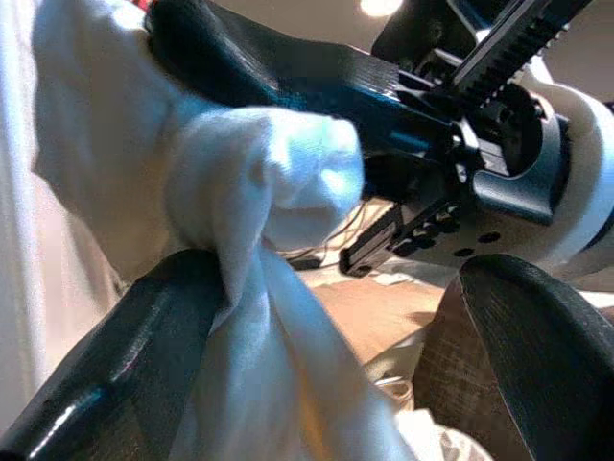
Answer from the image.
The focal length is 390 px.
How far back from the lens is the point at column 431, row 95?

The depth is 9.4 cm.

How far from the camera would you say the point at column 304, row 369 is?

It's about 9.8 cm away.

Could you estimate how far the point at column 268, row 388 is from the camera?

9.5 cm from the camera.

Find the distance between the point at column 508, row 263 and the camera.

Maybe 8.5 cm.

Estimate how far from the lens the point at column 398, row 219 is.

11.7 cm or so.

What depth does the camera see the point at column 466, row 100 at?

The camera is 9.6 cm from the point at column 466, row 100.

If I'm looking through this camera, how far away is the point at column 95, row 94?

9.3 cm, roughly.

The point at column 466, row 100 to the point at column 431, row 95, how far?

Roughly 0.9 cm in a straight line.

